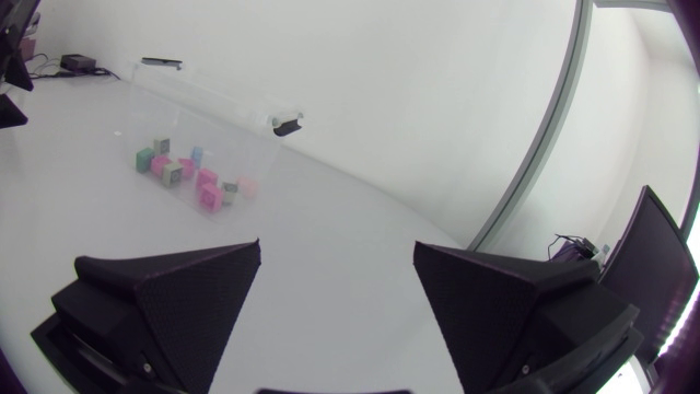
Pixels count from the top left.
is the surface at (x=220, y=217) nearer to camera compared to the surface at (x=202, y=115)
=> no
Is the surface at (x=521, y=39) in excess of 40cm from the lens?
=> yes
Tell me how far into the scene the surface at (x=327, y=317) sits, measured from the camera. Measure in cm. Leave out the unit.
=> 27
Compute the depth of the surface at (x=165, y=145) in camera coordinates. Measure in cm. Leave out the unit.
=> 29
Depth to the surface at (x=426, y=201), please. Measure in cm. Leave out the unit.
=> 86
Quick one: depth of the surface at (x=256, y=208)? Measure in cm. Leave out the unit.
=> 41
